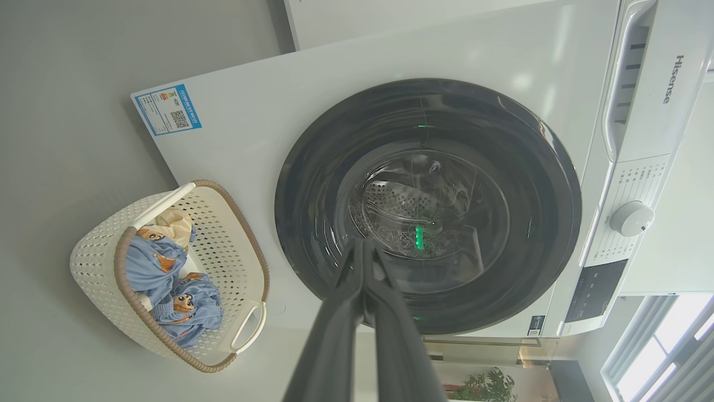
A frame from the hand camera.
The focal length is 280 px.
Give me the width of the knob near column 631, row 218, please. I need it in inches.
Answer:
About 2.0 inches, judging by the image.
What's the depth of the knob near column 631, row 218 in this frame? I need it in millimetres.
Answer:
I'd estimate 388 millimetres.
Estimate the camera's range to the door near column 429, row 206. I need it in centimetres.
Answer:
About 50.6 centimetres from the camera.
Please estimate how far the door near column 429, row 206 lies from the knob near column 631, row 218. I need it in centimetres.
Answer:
Roughly 29.5 centimetres in a straight line.
